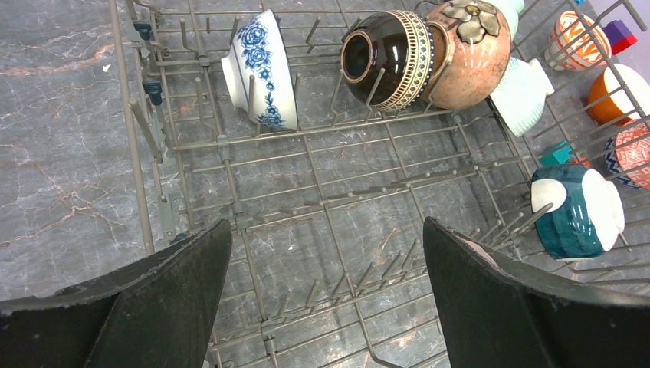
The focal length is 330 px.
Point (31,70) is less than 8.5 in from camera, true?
No.

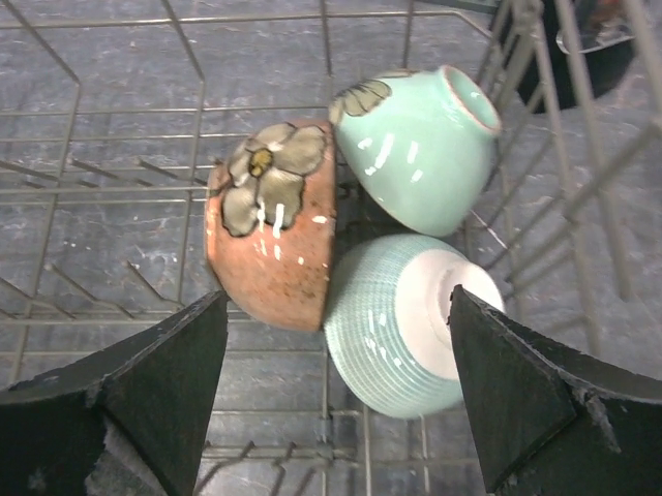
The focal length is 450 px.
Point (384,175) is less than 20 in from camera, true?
Yes.

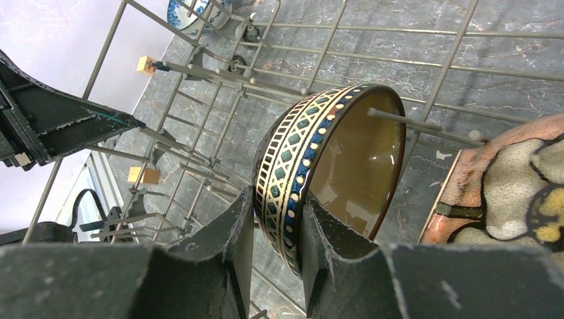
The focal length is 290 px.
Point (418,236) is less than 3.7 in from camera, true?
No.

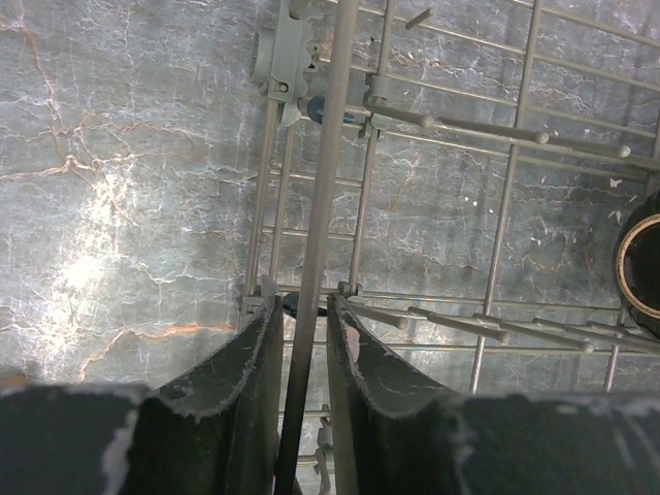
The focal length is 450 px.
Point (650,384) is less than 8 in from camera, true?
No.

